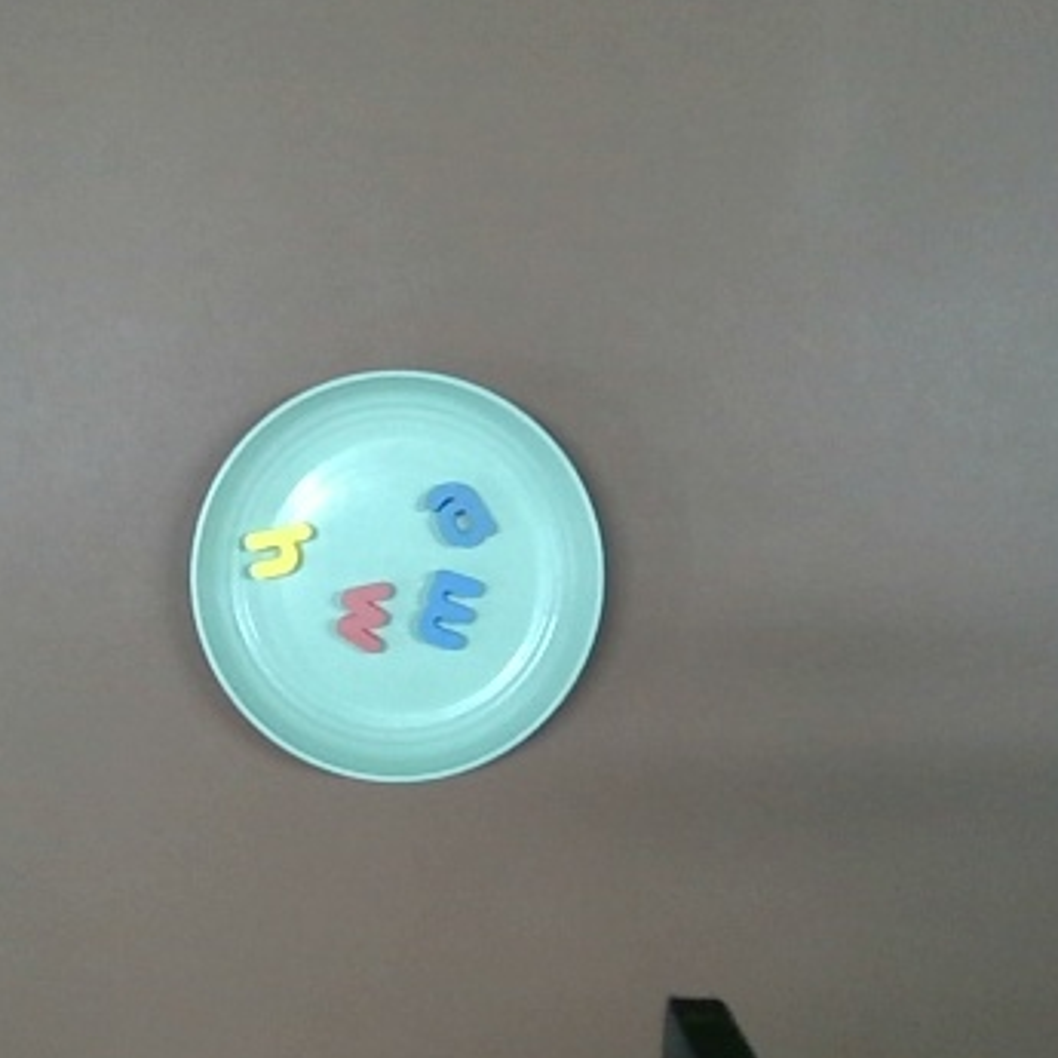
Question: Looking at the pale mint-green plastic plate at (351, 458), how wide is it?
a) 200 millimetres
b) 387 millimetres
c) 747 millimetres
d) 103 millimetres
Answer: a)

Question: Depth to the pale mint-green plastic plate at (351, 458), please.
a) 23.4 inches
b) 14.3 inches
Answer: a)

